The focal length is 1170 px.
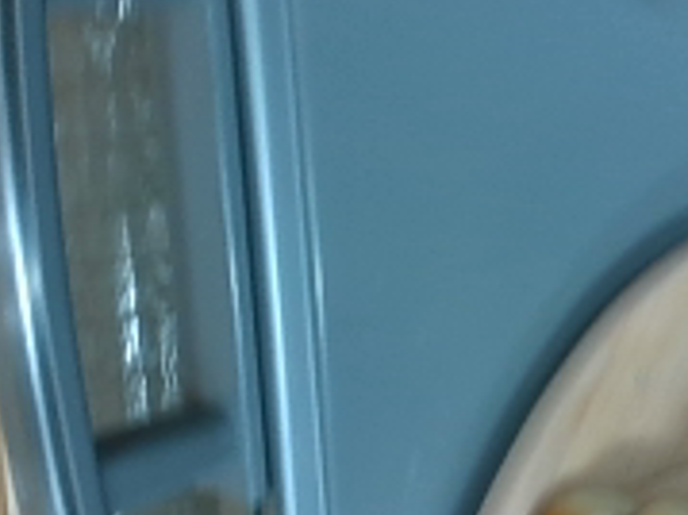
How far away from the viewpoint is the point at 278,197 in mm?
243

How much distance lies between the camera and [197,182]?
246mm

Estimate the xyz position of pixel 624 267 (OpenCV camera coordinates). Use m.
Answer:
(0.066, 0.002, 0.277)

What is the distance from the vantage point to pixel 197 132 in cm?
24.3

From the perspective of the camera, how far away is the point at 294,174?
0.795ft

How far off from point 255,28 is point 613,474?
0.125 metres

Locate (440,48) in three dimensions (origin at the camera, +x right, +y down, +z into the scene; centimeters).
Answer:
(2.0, -4.5, 24.9)

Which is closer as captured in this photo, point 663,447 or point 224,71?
point 224,71

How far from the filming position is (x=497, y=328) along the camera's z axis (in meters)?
0.266

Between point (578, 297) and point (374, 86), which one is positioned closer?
point (374, 86)

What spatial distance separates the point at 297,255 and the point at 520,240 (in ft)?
0.175

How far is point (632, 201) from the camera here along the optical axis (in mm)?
276

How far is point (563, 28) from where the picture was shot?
0.855 feet

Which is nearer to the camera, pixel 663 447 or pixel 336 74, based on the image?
pixel 336 74

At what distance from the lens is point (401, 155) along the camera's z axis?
0.250m

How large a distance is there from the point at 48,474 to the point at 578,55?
0.473 feet

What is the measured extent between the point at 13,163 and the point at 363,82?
0.242 feet

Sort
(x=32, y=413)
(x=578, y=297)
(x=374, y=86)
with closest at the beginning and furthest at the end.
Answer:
(x=32, y=413) → (x=374, y=86) → (x=578, y=297)

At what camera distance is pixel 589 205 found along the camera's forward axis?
27.1cm

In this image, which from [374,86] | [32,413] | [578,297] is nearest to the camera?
[32,413]

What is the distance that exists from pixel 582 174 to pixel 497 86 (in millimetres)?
31

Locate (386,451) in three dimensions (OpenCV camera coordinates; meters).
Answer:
(0.009, 0.043, 0.260)

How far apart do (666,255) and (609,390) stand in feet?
0.135
